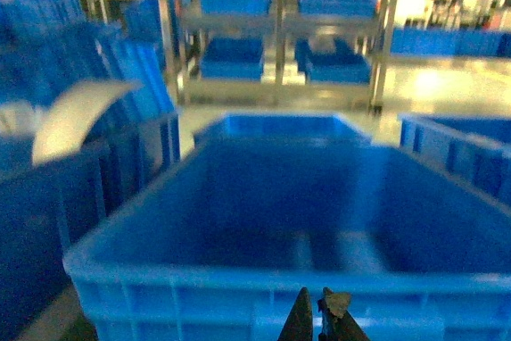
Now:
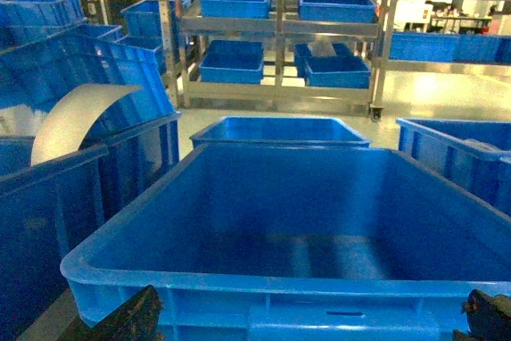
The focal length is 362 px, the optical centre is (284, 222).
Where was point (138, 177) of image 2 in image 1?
[139, 174]
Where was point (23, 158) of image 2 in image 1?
[24, 154]
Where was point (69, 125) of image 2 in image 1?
[69, 122]
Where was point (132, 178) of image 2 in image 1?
[133, 175]
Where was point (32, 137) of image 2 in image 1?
[33, 133]
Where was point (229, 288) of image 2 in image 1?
[233, 283]
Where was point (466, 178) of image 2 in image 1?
[469, 174]
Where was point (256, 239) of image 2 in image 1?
[258, 236]
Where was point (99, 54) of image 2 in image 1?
[100, 51]
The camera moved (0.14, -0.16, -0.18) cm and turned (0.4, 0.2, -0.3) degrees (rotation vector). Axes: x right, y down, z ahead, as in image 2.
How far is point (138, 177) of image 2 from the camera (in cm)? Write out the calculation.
Same point in image 1: (139, 174)
Lens distortion: small
Corrected for the turn = (139, 174) rotated by (-0.4, -0.2, 0.3) degrees = (138, 176)
Shift in y = 176 − 177 = -1 px, too small to triangulate
Depth by eye ≈ 71.4 cm
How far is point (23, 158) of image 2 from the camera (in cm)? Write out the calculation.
Same point in image 1: (24, 154)
Lens distortion: small
Corrected for the turn = (24, 154) rotated by (-0.4, -0.2, 0.3) degrees = (23, 155)
Shift in y = 155 − 158 = -3 px, too small to triangulate
Depth by eye ≈ 55.3 cm
